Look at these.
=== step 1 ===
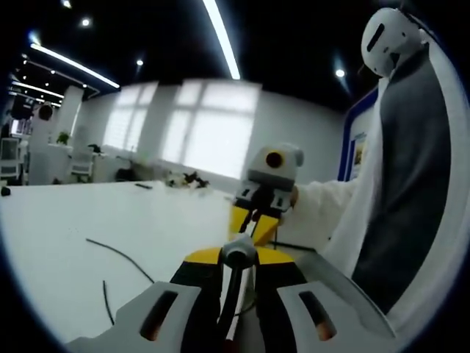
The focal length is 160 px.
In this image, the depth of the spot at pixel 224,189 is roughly 251 centimeters.
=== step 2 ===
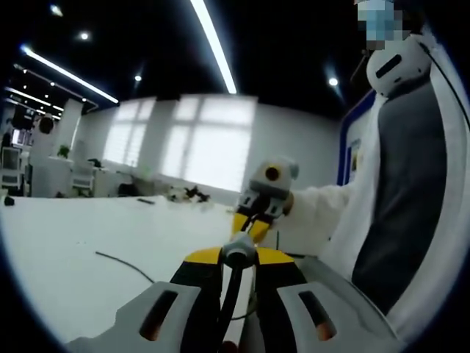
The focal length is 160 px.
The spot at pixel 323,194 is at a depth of 34 centimeters.
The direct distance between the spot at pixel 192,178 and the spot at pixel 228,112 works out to 133 centimeters.
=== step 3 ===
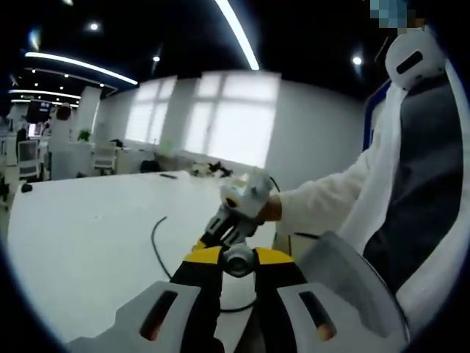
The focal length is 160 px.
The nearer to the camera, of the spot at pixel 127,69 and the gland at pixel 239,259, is the gland at pixel 239,259.
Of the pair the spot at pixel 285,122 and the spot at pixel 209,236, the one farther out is the spot at pixel 285,122.
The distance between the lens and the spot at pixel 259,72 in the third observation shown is 232 centimeters.
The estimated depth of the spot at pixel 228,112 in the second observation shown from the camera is 261 centimeters.
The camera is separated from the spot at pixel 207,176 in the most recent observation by 177 centimeters.
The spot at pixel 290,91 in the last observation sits 220 centimeters from the camera.
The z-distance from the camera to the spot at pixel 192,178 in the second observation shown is 261 centimeters.
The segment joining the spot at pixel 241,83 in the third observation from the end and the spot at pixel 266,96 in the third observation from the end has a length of 52 centimeters.
